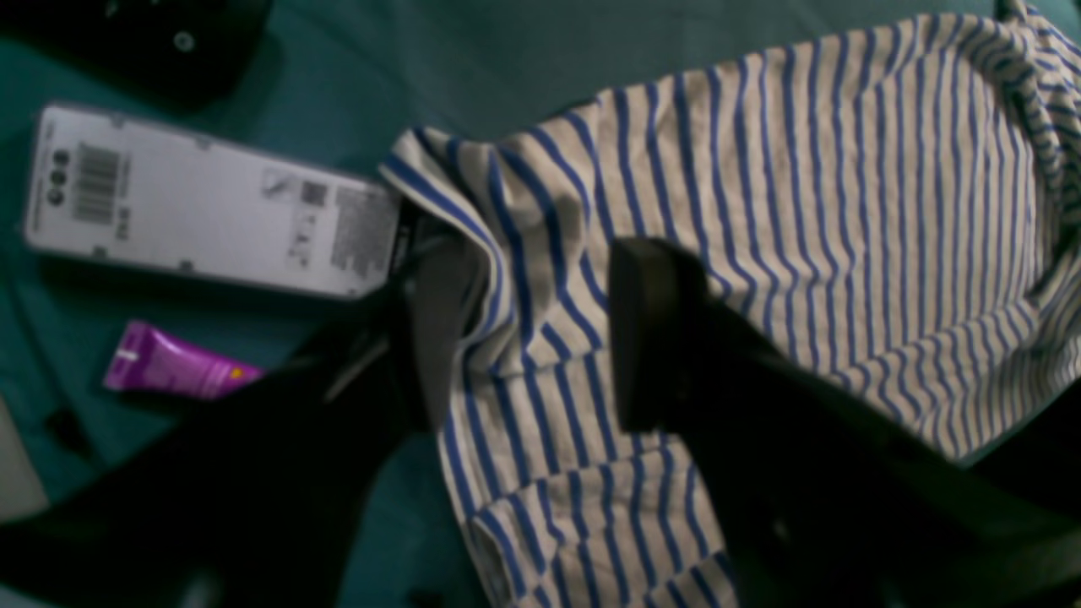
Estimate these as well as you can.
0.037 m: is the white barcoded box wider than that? Yep.
